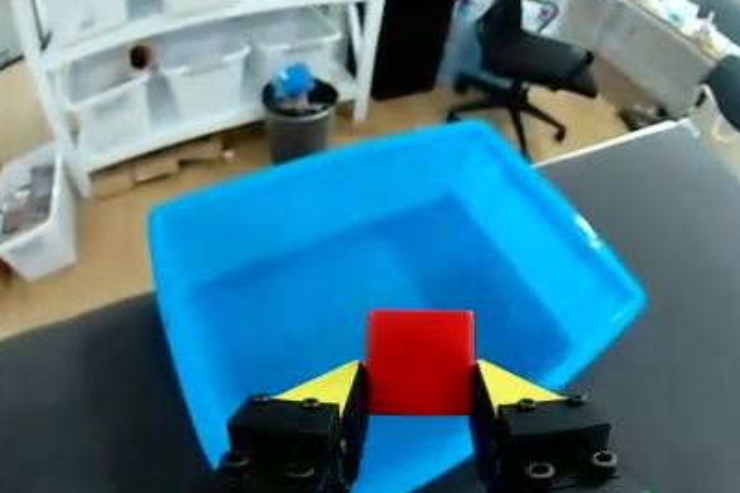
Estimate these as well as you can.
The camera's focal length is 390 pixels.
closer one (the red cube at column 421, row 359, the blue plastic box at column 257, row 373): red cube
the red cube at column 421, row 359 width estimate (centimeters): 3.2
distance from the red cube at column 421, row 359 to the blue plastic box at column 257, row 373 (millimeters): 133
